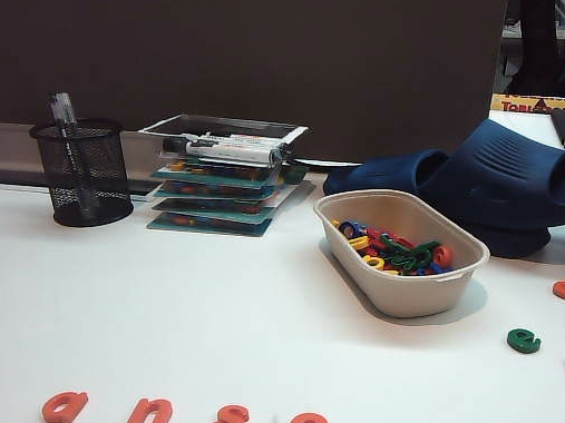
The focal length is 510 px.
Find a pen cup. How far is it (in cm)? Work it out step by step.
Pixel: (84, 160)
Edge pixels: (75, 129), (89, 227)
Apparent size = √((89 - 75)² + (227 - 129)²) = 99 px
Physical size ≈ 10.9 cm
Distance = focal length · physical size / apparent size = 510 · 10.9 / 99 = 56.2 cm
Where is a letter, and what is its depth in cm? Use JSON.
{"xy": [74, 400], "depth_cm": 31.8}
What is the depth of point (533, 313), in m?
0.429
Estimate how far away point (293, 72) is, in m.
0.664
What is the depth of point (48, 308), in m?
0.413
